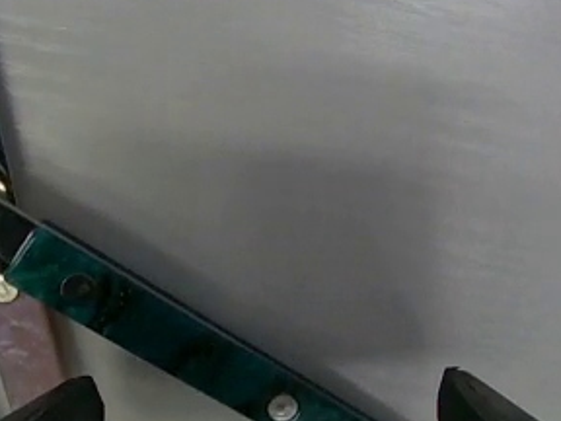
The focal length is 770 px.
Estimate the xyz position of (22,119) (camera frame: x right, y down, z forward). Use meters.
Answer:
(-0.047, -0.016, 0.145)

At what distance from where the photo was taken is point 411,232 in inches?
6.19

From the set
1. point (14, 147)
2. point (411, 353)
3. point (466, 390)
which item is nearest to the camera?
point (466, 390)

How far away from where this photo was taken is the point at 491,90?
0.485 ft

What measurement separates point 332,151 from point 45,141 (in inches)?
2.12

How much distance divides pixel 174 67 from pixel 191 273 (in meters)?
0.041

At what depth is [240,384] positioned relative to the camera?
0.516 feet

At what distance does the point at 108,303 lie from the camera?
0.483ft

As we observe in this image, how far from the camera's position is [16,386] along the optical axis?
159 millimetres

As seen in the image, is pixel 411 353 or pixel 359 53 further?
pixel 411 353

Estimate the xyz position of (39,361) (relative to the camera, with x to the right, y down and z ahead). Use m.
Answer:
(-0.050, 0.031, 0.158)

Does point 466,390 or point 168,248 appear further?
point 168,248

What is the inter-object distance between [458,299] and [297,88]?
57mm

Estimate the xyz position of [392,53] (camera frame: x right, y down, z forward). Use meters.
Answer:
(0.021, -0.028, 0.144)

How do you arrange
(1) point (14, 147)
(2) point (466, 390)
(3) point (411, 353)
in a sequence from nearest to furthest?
(2) point (466, 390)
(1) point (14, 147)
(3) point (411, 353)

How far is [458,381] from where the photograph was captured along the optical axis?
13.3 cm

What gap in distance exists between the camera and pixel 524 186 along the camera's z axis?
15.5 centimetres

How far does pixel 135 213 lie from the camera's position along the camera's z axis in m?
0.153

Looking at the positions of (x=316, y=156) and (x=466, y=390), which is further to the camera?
(x=316, y=156)

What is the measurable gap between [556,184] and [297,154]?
0.053m

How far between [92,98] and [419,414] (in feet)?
0.324

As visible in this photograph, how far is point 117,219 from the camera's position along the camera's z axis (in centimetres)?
15.3
